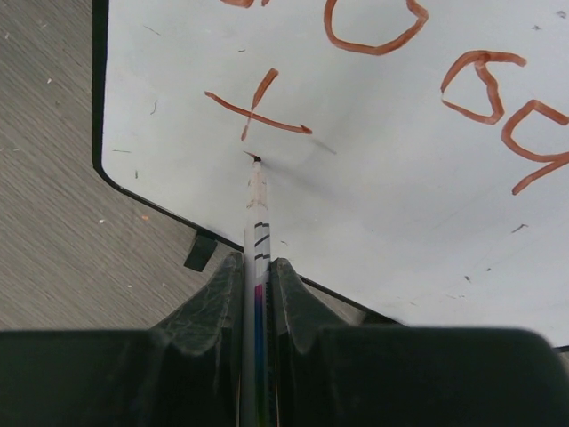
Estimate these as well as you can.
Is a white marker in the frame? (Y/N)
Y.
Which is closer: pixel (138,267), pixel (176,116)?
Pixel (176,116).
